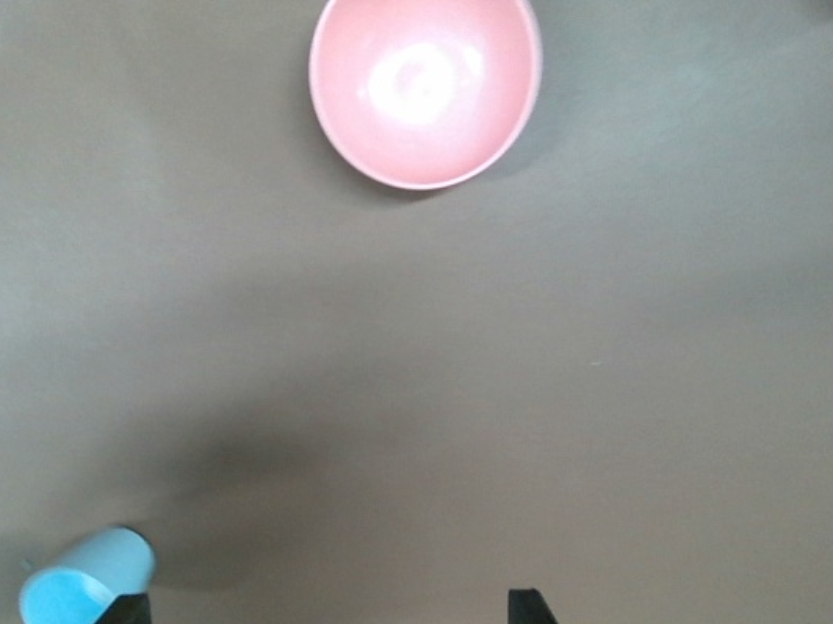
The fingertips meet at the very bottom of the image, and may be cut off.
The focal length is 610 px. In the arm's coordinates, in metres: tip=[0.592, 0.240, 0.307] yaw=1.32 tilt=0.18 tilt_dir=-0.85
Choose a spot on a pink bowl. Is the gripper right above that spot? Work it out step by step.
Pink bowl: pixel (423, 85)
Spot straight below the gripper: (396, 350)
Gap right in the image ≈ 0.019 m
Gap up in the image ≈ 0.181 m
Image right, in the arm's axes = (cos(yaw), sin(yaw)) = (cos(1.32), sin(1.32)) = (0.248, 0.969)
Image up, in the arm's axes = (-sin(yaw), cos(yaw)) = (-0.969, 0.248)
Move = gap right × image right + gap up × image up = 0.019 × (0.248, 0.969) + 0.181 × (-0.969, 0.248) = (-0.171, 0.063) m
Goal = tip + move = (0.592, 0.240) + (-0.171, 0.063) = (0.421, 0.303) m
Length of the move = √((-0.171)² + 0.063²) = 0.182 m
Lined up (within 0.02 m)? 0.182 ≥ 0.02, so no
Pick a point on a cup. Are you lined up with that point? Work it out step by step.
Cup: pixel (110, 563)
Spot straight below the gripper: (396, 350)
Gap right in the image ≈ -0.213 m
Gap up in the image ≈ -0.153 m
Image right, in the arm's axes = (cos(yaw), sin(yaw)) = (cos(1.32), sin(1.32)) = (0.248, 0.969)
Image up, in the arm's axes = (-sin(yaw), cos(yaw)) = (-0.969, 0.248)
Move = gap right × image right + gap up × image up = -0.213 × (0.248, 0.969) + (-0.153) × (-0.969, 0.248) = (0.095, -0.244) m
Goal = tip + move = (0.592, 0.240) + (0.095, -0.244) = (0.687, -0.004) m
Length of the move = √(0.095² + (-0.244)²) = 0.262 m
Lined up (within 0.02 m)? 0.262 ≥ 0.02, so no
